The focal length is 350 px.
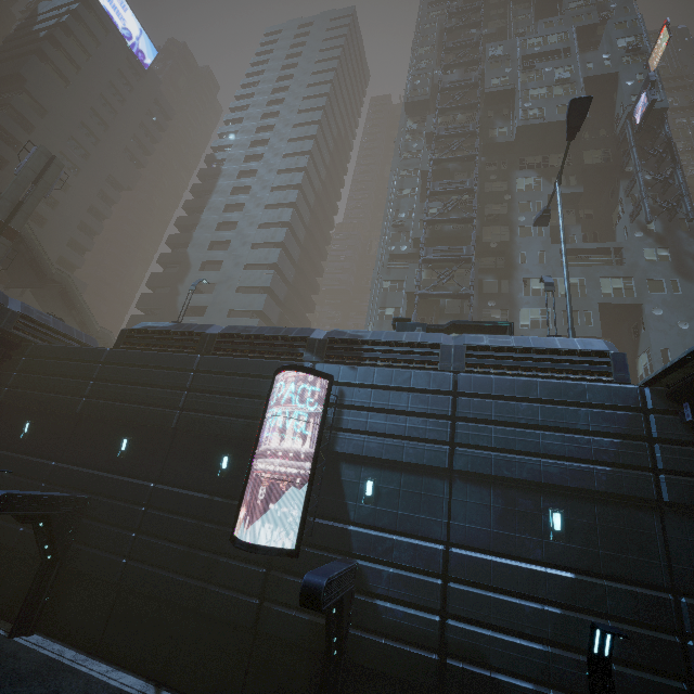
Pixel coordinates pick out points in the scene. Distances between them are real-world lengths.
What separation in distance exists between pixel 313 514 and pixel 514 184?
35.8 m

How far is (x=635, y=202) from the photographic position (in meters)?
30.5

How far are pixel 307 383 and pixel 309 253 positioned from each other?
3425cm

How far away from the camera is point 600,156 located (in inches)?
1316

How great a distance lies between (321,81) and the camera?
51.3 m

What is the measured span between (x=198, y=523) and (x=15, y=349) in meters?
17.0

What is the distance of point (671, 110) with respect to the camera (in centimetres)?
6419

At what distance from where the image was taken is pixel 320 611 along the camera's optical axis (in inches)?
326

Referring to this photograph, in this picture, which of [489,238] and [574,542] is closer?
[574,542]

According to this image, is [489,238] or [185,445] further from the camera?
[489,238]

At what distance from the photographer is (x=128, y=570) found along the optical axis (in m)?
13.4

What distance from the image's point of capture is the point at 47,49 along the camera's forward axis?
43125 mm

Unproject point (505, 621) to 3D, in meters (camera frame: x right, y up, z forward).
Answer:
(4.59, -7.95, 10.03)

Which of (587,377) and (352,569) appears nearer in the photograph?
(352,569)

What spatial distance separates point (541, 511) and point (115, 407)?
61.2ft

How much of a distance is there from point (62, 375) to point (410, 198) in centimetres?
3364

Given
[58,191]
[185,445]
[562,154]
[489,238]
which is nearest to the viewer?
[185,445]

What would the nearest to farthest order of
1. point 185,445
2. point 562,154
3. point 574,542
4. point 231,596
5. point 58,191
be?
point 574,542
point 231,596
point 185,445
point 562,154
point 58,191

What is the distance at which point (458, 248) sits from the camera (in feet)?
98.4

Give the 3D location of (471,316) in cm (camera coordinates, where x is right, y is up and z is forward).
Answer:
(958, 238, 2677)

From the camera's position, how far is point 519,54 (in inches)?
1494

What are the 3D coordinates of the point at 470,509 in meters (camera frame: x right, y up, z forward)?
(4.12, -5.43, 11.62)

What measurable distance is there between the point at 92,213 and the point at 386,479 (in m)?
58.4
